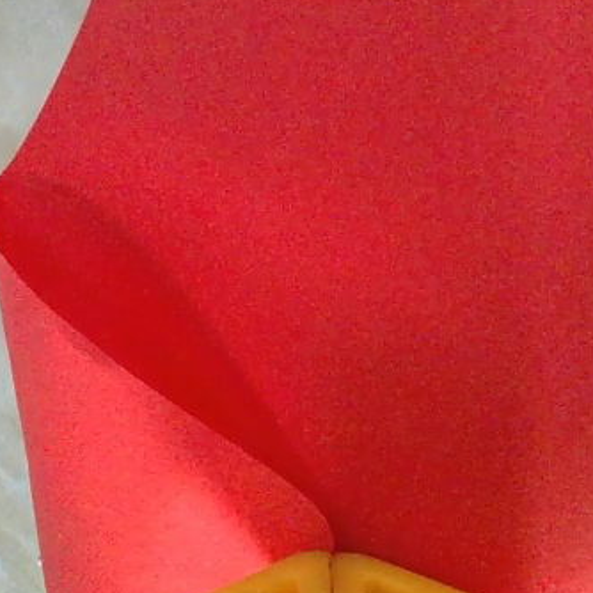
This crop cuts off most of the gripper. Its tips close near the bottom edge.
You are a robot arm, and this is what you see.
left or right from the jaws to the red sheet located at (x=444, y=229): right
